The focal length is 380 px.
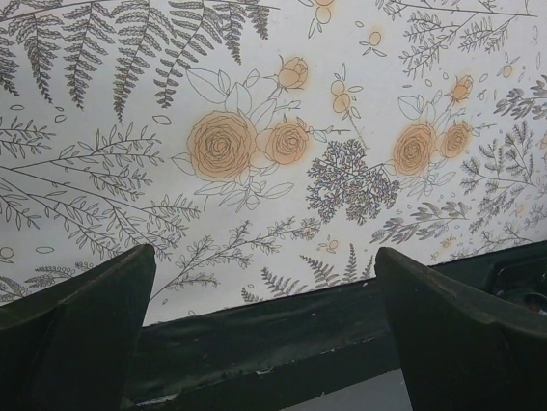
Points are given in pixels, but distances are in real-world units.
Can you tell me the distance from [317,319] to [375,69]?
0.628 ft

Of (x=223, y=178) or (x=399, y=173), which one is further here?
(x=399, y=173)

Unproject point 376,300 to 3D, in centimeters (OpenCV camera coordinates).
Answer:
(9.0, 8.3, 33.0)

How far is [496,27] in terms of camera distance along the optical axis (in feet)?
0.872

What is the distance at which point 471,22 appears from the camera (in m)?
0.254

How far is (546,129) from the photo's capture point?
339 mm

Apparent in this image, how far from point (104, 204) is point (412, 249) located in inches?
9.62

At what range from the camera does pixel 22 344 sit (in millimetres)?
69

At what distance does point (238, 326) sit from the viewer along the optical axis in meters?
0.271

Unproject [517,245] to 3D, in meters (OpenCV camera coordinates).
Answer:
(0.257, 0.042, 0.397)

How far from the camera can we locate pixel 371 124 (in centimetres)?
25.1

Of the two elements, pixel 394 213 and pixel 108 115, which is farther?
pixel 394 213

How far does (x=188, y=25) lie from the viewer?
0.591ft

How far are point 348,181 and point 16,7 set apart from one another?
201 millimetres

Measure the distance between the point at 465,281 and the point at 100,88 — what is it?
36.7cm

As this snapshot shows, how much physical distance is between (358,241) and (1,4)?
24.7cm

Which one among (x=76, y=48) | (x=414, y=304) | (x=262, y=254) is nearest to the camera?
(x=414, y=304)

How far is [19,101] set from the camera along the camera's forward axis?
0.532 feet

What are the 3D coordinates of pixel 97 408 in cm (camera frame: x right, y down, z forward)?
(-4.8, 5.5, 10.0)

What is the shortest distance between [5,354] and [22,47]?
142 mm

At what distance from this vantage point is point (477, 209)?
1.114 feet

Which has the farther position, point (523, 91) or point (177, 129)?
point (523, 91)

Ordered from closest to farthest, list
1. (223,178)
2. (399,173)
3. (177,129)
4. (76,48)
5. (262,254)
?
(76,48), (177,129), (223,178), (262,254), (399,173)
